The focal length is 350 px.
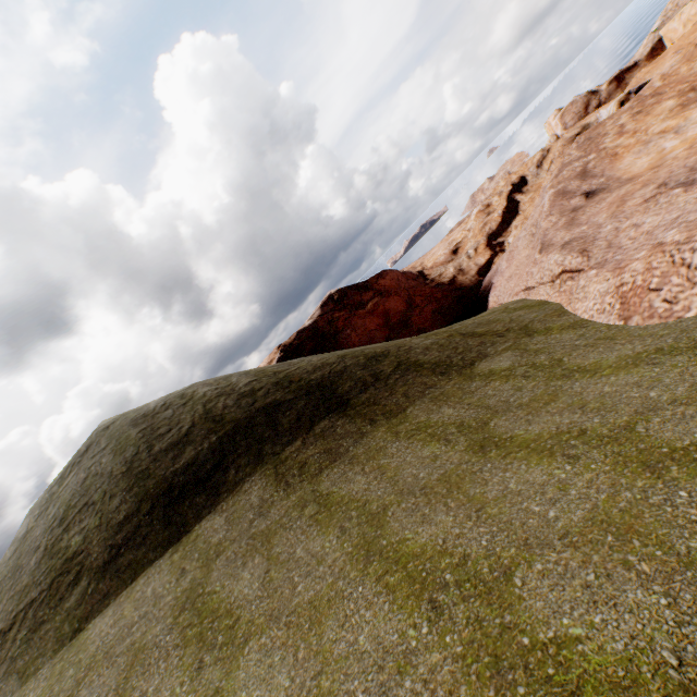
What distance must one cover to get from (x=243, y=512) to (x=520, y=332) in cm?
1114

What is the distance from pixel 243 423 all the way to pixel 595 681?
37.9 feet

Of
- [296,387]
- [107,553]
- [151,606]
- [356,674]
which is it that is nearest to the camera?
[356,674]

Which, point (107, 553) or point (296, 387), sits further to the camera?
point (296, 387)

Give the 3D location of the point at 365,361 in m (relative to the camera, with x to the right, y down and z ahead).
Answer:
(0.72, 0.53, 14.88)

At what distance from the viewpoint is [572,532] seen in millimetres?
4199

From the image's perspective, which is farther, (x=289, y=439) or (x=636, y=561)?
(x=289, y=439)

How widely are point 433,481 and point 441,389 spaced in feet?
15.3

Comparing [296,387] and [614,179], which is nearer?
[296,387]

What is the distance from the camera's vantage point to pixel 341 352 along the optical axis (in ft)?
60.1

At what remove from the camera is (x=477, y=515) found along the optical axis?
5.49m

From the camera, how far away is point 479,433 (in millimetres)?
7891

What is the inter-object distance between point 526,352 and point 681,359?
4647 mm

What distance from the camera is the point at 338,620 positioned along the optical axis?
498cm

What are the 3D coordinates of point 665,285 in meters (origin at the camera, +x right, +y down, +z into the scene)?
(8.09, -1.60, 8.88)

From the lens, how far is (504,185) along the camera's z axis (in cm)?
4556

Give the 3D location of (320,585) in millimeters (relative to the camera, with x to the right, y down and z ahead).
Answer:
(-471, 4017, 5910)

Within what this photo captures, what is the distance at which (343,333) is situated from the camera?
27062 millimetres

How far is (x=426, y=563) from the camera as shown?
5.08 meters

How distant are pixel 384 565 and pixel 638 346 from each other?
7436 mm

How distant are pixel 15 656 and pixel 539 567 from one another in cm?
1289

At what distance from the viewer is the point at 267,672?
4.84 meters

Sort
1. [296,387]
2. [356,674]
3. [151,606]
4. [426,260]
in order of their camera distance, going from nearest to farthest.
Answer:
1. [356,674]
2. [151,606]
3. [296,387]
4. [426,260]
